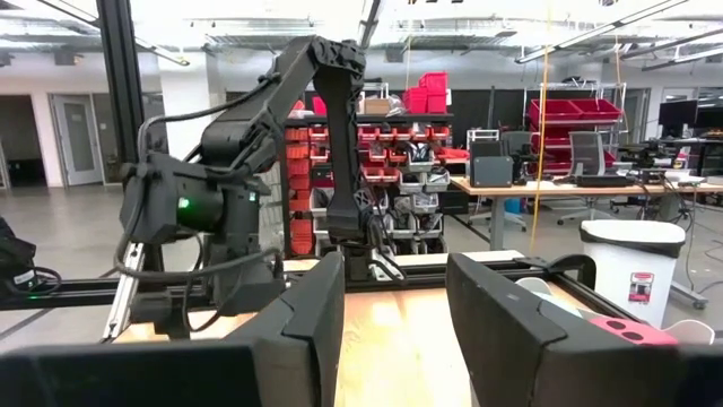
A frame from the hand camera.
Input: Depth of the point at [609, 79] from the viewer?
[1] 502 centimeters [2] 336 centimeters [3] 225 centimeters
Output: 1
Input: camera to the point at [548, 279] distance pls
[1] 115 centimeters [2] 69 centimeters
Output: 2
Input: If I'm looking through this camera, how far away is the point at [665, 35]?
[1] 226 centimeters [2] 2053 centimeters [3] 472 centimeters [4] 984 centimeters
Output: 3
